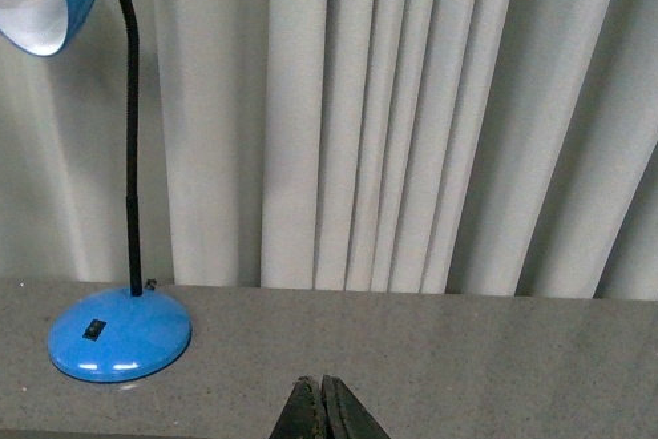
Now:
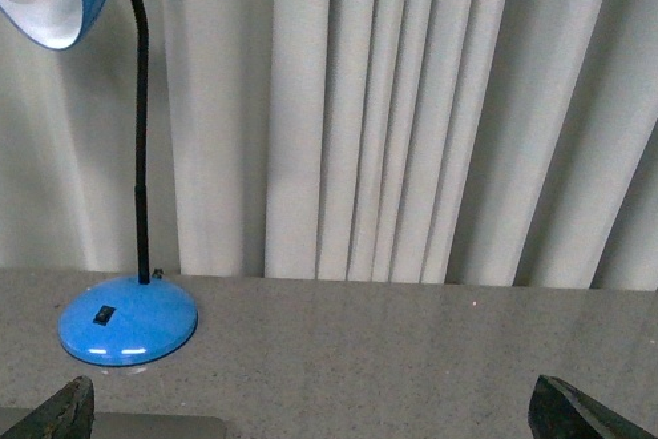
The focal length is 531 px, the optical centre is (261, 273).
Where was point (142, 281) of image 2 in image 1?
[135, 293]
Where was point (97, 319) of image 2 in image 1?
[87, 334]
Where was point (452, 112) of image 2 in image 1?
[453, 118]
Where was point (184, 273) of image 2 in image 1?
[177, 283]
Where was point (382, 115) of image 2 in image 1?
[381, 121]
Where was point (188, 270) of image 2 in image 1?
[181, 280]
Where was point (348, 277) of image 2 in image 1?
[347, 287]
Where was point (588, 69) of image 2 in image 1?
[593, 74]
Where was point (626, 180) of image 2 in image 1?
[632, 187]
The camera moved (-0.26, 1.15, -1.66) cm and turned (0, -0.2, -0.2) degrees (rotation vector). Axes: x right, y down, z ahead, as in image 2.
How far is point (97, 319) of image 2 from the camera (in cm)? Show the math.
Same point in image 1: (87, 334)
Lens distortion: small
Without the rotation = (87, 334) rotated by (0, 0.2, 0.2) degrees = (89, 333)
Disparity in y = 333 - 319 = 14 px
Pixels from centre = 333 - 273 = 60 px
Depth = (focal length * move down - pixels from centre * move ahead) / disparity = (531 * 1.15 - 60 * (-1.66)) / 14 = (610.65 - (-99.6)) / 14 = 710.25 / 14 = 50.7 cm
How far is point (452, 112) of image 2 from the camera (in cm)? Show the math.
Same point in image 1: (453, 118)
Lens distortion: small
Without the rotation = (453, 118) rotated by (0, 0.2, 0.2) degrees = (456, 118)
Disparity in y = 118 - 112 = 6 px, too small to triangulate
Depth ≈ 51.2 cm
